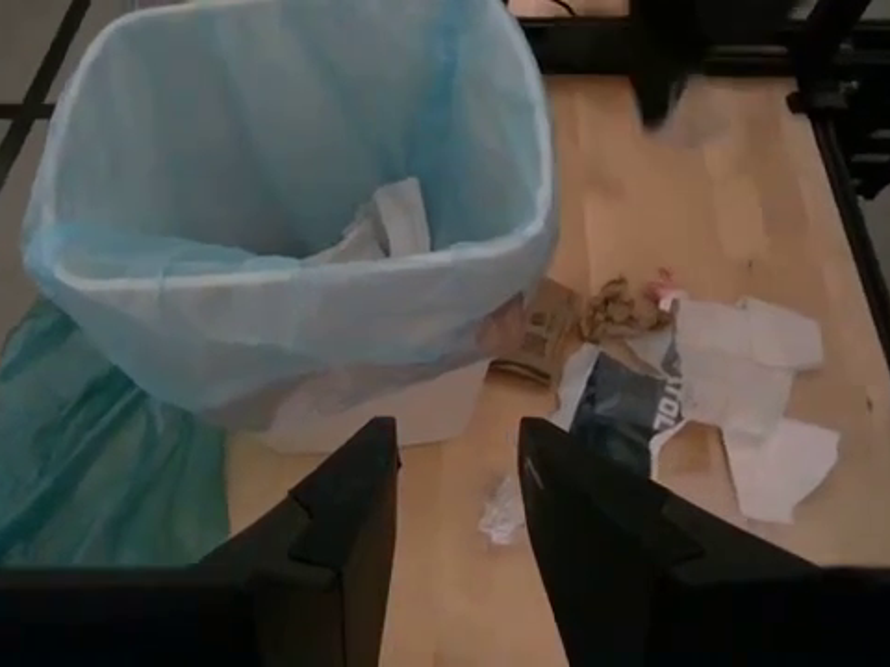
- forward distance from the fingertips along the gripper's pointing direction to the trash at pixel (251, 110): 30 centimeters
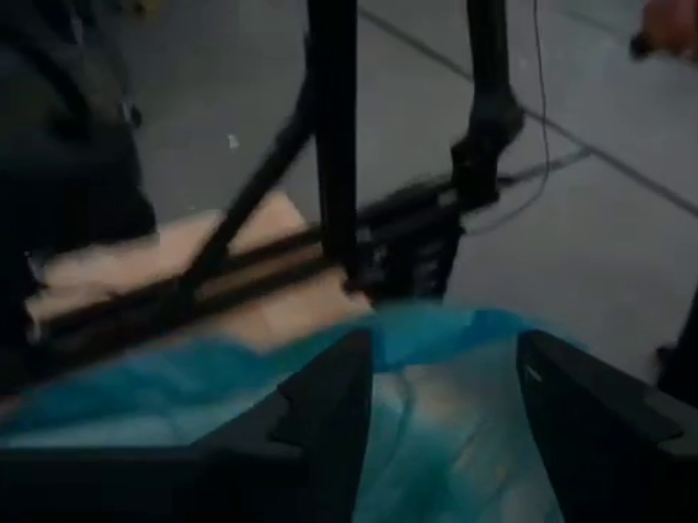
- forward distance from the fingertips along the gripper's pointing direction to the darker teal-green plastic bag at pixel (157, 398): 6 centimeters
